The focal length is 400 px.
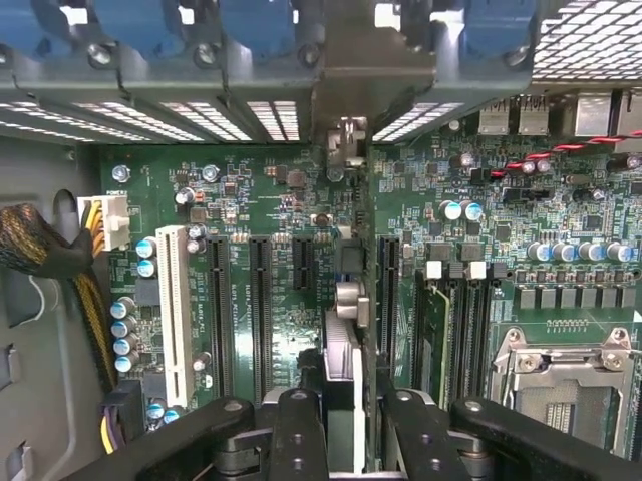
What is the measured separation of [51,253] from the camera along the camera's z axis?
4.98 inches

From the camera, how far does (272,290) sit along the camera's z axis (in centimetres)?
19.5

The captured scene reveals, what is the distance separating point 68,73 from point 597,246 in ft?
0.715

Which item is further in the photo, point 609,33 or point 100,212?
point 100,212

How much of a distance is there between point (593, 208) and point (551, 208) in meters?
0.022

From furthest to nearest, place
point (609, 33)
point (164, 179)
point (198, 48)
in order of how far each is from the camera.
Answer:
point (164, 179), point (609, 33), point (198, 48)

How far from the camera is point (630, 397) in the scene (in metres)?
0.210

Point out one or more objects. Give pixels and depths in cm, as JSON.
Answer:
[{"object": "gpu", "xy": [341, 340], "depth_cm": 13.2}]

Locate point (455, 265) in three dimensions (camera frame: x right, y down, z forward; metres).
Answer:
(0.062, 0.009, 0.179)

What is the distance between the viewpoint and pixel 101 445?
19.4 cm

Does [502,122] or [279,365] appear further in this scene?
[279,365]

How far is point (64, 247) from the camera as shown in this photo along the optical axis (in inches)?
5.36

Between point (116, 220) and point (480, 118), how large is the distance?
6.51 inches

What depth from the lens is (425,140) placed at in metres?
0.188

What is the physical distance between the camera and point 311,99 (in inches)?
3.67

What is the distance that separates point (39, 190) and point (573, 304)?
9.60 inches

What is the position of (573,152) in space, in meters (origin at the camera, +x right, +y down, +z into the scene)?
(0.121, -0.044, 0.187)

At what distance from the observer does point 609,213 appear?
0.638ft
